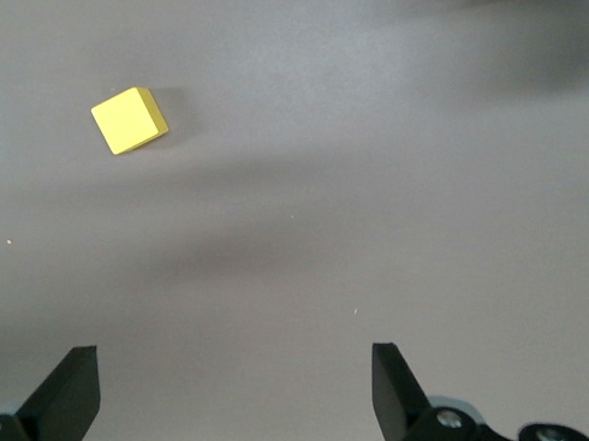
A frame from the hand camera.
### Looking at the picture, what's the actual width of the block at <128, 118>, in mm? Number only.
57

### At what distance from the camera does the block at <128, 118> appear, in mm? Number only.
439

